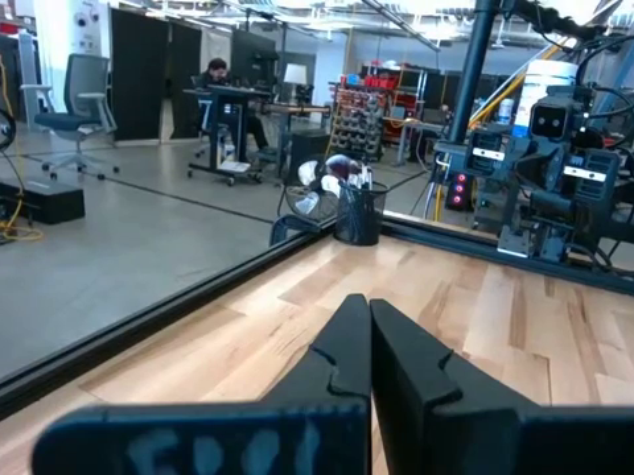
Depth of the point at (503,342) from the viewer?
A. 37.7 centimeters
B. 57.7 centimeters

A

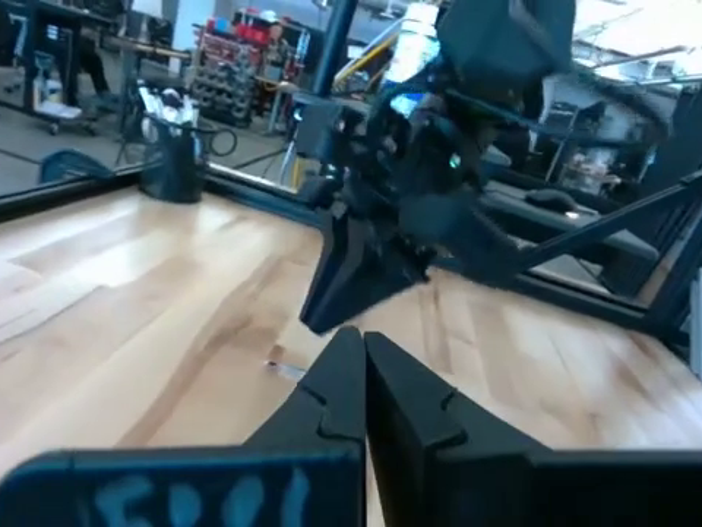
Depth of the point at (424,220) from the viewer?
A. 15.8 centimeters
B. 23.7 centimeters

B

